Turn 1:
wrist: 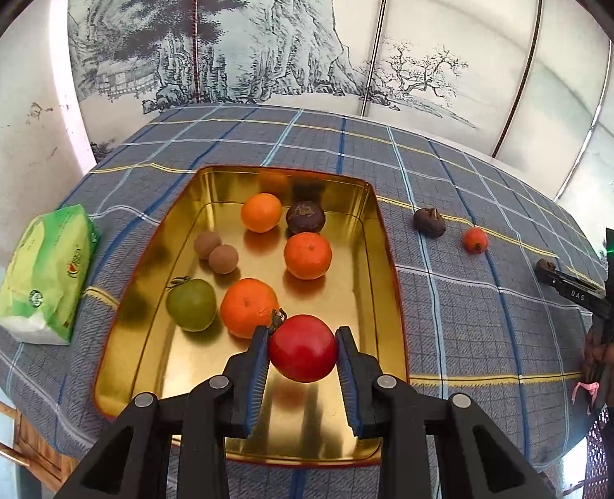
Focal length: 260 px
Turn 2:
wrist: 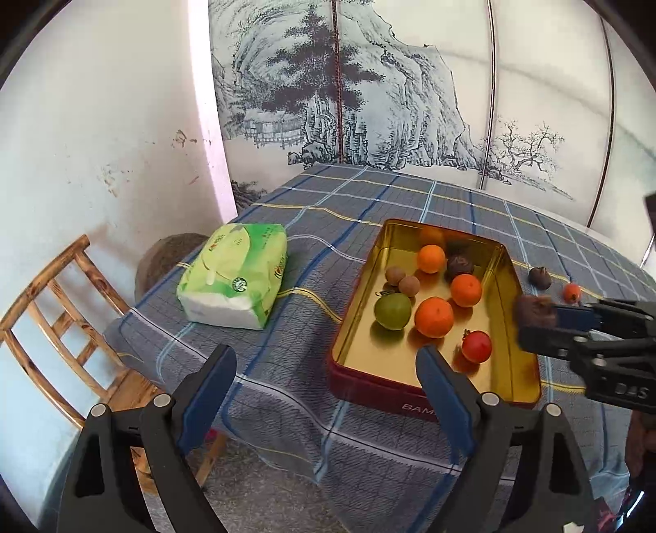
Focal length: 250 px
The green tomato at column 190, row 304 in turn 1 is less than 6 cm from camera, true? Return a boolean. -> false
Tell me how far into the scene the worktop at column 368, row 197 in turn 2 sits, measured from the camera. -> approximately 52.3 cm
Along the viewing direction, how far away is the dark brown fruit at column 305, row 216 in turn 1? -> approximately 23.7 cm
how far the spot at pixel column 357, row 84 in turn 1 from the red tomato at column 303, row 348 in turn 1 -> approximately 75.2 cm
